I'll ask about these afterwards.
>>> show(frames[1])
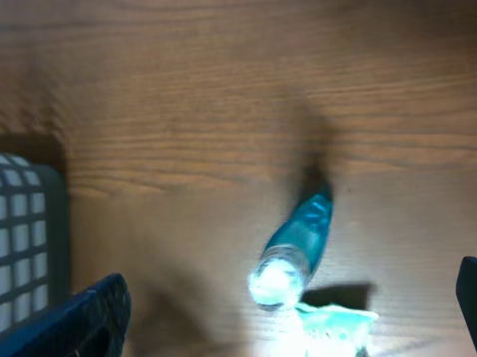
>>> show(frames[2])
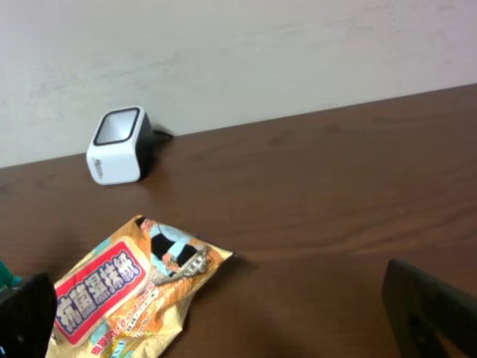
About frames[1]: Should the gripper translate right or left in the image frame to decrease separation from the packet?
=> right
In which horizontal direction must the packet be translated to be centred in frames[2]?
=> right
